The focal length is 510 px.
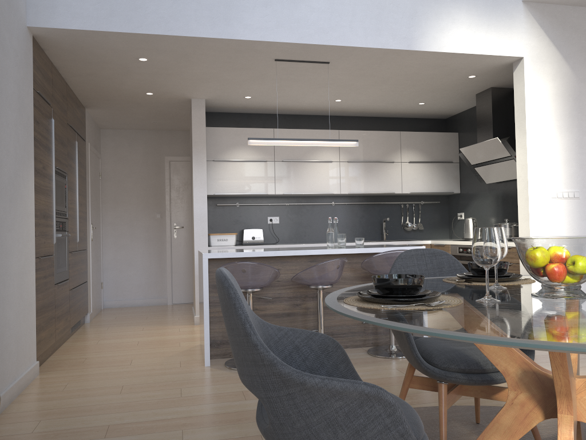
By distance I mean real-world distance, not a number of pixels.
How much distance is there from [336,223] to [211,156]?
2.13 meters

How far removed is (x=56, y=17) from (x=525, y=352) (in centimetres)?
368

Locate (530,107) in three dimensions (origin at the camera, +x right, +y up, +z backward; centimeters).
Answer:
(211, 100, -451)

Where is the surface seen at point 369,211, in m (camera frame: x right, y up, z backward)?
(1.01, 0.11, -6.70)

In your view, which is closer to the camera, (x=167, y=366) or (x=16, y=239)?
(x=16, y=239)

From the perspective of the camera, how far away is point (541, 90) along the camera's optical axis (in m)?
4.54

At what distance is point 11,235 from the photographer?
3182mm

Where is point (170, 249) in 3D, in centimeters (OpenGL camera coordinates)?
(-176, -42, -727)

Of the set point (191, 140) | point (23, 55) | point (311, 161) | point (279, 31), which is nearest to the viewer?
point (23, 55)

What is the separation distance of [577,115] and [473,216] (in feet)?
6.56

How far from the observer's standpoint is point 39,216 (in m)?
3.86

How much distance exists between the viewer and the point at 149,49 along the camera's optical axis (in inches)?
162

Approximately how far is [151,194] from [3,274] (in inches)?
169

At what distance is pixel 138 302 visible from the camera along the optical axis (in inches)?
281

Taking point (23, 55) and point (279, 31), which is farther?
point (279, 31)

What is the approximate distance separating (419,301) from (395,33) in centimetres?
336

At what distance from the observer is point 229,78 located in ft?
16.2

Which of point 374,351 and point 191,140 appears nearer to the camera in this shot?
point 374,351

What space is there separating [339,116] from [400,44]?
241 centimetres

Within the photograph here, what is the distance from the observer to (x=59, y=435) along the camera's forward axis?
256 centimetres

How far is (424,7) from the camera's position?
14.1 feet

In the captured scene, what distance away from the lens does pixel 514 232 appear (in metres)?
5.33

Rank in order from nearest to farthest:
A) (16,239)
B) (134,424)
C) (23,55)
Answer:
(134,424)
(16,239)
(23,55)
